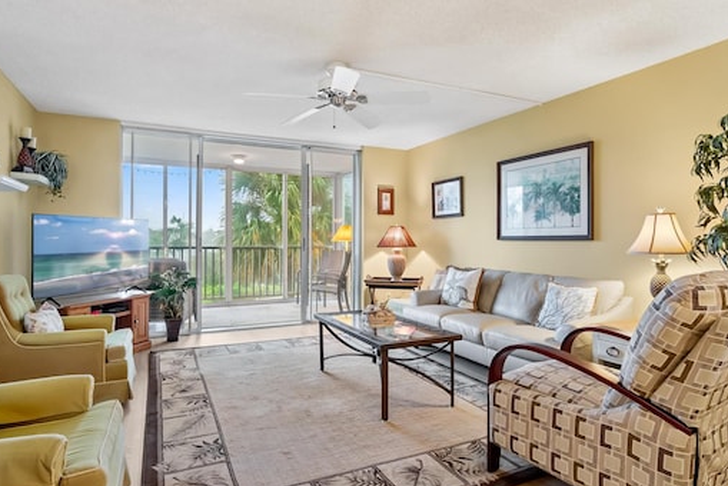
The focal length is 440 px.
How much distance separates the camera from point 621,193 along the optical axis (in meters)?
3.60

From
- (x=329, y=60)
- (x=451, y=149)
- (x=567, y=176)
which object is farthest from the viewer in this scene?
(x=451, y=149)

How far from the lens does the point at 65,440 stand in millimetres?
1336

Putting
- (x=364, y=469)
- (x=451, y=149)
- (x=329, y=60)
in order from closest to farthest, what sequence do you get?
(x=364, y=469)
(x=329, y=60)
(x=451, y=149)

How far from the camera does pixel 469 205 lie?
5253 mm

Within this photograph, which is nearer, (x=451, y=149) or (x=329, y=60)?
(x=329, y=60)

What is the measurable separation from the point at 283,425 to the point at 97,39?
2743mm

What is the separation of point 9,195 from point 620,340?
189 inches

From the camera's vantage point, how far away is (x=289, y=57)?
308 centimetres

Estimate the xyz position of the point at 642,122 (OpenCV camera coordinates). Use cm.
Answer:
(215, -94, 341)

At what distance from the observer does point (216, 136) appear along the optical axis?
5.33 metres

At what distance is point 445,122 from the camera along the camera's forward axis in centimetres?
491

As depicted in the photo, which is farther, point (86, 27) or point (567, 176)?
point (567, 176)

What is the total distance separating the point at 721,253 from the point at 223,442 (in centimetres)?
303

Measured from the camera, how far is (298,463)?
226 centimetres

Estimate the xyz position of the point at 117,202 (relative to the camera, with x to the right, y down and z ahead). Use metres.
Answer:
(-2.73, -0.45, 4.79)

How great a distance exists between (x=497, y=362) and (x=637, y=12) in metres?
2.14

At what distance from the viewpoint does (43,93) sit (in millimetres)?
3862

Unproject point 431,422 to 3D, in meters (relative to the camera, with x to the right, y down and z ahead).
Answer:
(0.42, 1.12, 2.76)

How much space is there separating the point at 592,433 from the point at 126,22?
3.22 metres

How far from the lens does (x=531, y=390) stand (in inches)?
81.2

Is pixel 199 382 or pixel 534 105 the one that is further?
pixel 534 105

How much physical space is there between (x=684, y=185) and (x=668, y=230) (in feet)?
1.48
